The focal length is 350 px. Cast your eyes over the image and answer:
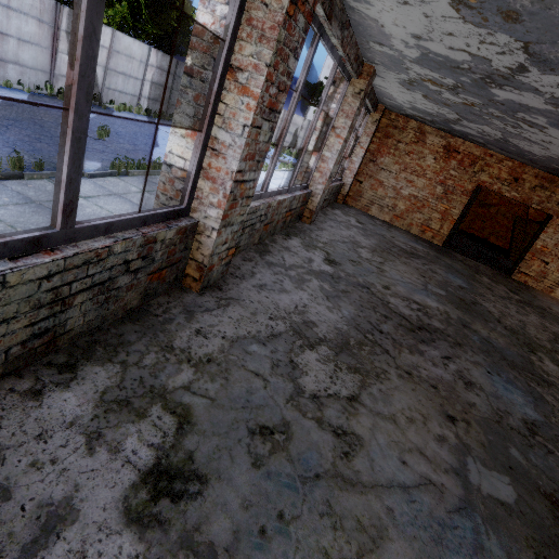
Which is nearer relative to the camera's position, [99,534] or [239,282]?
[99,534]

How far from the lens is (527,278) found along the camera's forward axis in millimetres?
10942

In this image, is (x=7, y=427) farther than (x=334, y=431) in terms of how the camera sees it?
No

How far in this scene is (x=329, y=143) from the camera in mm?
6895

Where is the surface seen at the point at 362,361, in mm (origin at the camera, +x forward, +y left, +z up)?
(3458, -837, -819)

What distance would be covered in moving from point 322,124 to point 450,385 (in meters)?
5.38

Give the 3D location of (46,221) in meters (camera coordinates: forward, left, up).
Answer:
(6.13, 4.01, 1.00)

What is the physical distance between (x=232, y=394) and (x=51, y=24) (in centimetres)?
1987

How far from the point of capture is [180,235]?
3048 mm

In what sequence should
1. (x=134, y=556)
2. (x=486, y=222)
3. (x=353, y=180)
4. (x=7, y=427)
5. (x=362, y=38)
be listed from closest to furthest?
(x=134, y=556), (x=7, y=427), (x=362, y=38), (x=353, y=180), (x=486, y=222)

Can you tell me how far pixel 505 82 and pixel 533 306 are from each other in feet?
20.8

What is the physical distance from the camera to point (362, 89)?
6419 mm

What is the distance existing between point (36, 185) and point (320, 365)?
23.8 ft

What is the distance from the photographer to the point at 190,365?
2.58m

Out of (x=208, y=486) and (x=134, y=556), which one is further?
(x=208, y=486)

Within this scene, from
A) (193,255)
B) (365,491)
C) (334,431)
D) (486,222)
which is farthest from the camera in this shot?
(486,222)

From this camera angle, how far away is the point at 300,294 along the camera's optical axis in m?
4.31

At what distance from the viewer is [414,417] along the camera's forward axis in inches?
117

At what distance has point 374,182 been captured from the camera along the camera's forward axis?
1159cm

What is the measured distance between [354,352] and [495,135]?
287 inches

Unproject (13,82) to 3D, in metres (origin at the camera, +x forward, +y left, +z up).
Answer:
(15.03, 11.25, 8.34)

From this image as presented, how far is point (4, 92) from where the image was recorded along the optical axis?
13.5m

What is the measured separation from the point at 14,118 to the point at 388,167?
11.8 meters
